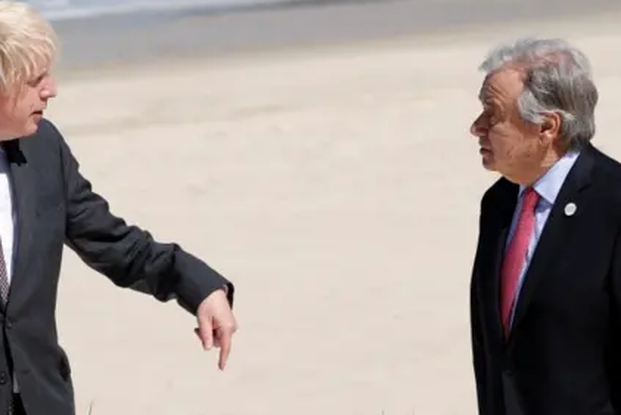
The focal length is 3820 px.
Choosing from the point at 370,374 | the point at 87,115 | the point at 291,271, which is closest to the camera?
the point at 370,374

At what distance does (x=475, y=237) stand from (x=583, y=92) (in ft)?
38.5

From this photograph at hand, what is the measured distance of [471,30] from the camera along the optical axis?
3174 centimetres

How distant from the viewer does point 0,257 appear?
7.55 m

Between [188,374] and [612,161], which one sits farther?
[188,374]

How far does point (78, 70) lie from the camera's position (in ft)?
98.5

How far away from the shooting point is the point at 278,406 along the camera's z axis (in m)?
14.9

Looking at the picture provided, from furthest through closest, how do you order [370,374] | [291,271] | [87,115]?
[87,115] → [291,271] → [370,374]

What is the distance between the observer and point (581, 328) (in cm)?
749

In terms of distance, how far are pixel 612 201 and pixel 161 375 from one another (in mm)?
8386

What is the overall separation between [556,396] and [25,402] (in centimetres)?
106

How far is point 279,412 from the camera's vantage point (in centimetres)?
1472

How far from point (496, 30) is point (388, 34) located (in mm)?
977

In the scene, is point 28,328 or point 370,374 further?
point 370,374

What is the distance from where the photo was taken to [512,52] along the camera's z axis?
7541 mm

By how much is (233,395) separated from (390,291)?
2753 millimetres

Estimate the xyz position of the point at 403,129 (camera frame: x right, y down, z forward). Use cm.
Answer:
(57, -48, 2327)

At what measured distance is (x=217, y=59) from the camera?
97.9 ft

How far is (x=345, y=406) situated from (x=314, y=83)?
12.1 m

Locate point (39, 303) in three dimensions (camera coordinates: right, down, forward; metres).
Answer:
(-0.54, 0.19, 7.63)

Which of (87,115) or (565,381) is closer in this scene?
(565,381)

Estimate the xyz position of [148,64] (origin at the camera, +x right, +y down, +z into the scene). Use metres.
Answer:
(-1.27, -1.12, 29.99)

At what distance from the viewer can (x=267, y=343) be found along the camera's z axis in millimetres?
16543
